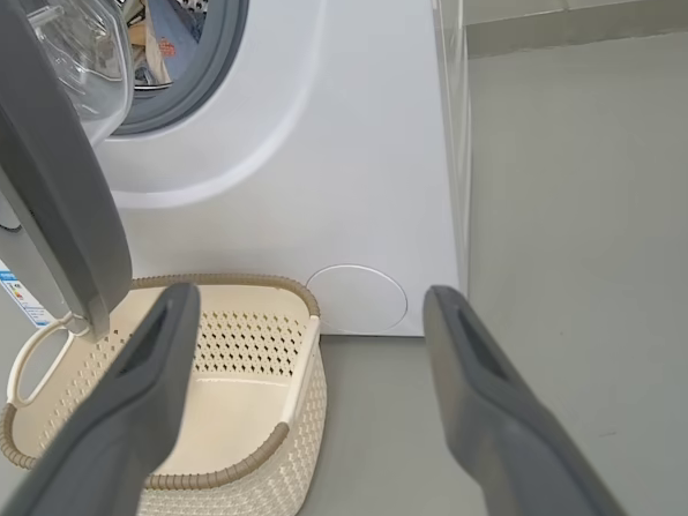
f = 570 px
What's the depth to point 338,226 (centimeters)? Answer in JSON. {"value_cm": 49.0}
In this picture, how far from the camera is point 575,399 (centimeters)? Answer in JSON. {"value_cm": 51.0}
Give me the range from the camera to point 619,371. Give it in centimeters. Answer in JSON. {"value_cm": 52.2}
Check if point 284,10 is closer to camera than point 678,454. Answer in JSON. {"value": true}
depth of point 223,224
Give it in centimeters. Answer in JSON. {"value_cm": 51.1}
